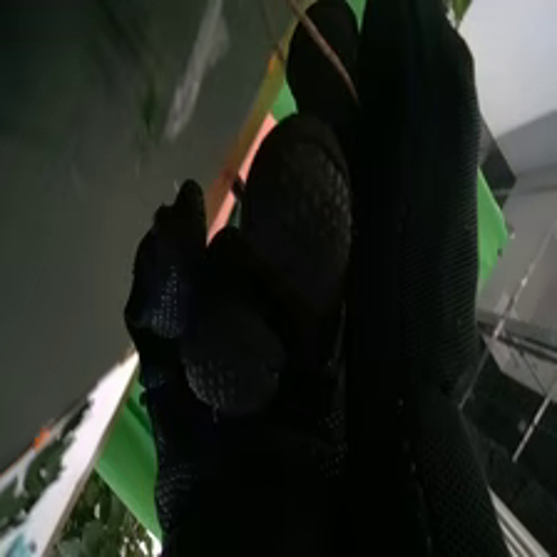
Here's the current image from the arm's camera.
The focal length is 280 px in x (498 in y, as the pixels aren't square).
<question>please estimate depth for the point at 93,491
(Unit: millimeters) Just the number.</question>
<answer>2668</answer>
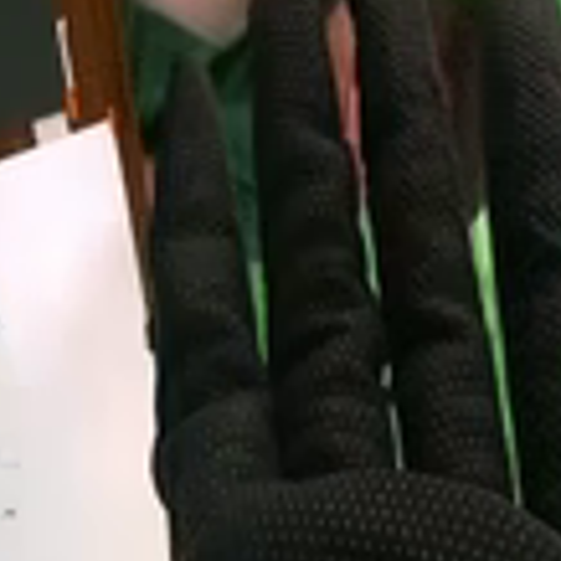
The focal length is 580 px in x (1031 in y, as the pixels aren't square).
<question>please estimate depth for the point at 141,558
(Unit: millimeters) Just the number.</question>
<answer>427</answer>
